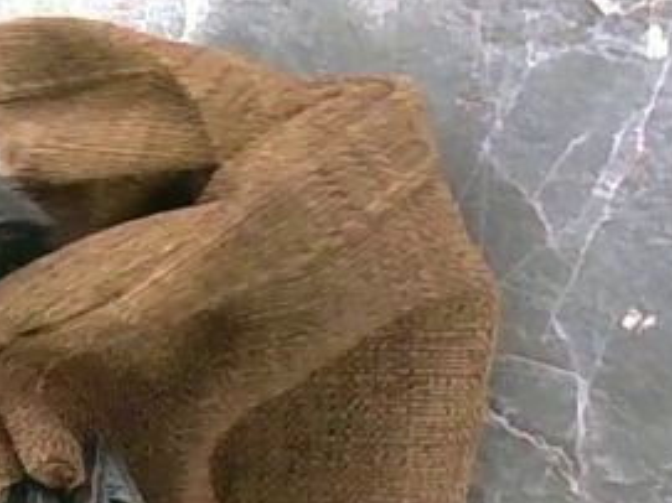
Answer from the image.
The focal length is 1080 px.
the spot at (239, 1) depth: 170 millimeters
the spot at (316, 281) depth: 130 millimeters
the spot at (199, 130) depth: 134 millimeters
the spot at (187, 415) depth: 137 millimeters
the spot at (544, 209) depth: 149 millimeters
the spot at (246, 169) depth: 130 millimeters
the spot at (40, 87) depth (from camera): 137 millimeters
